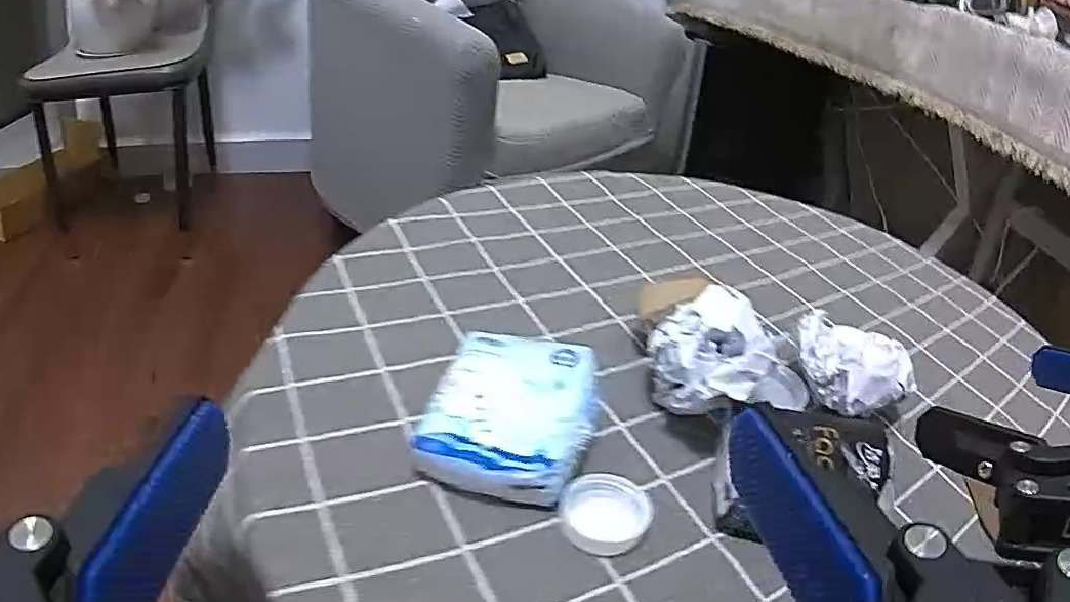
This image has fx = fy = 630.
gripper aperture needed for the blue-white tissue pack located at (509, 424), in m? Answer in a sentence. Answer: The real width of the blue-white tissue pack located at (509, 424) is roughly 0.06 meters.
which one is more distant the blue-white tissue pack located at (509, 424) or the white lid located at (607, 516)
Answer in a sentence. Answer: For the blue-white tissue pack located at (509, 424) versus the white lid located at (607, 516), the deeper object is the blue-white tissue pack.
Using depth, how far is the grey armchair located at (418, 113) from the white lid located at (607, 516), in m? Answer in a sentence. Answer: Measured point to point, the grey armchair located at (418, 113) and the white lid located at (607, 516) are 0.84 meters apart.
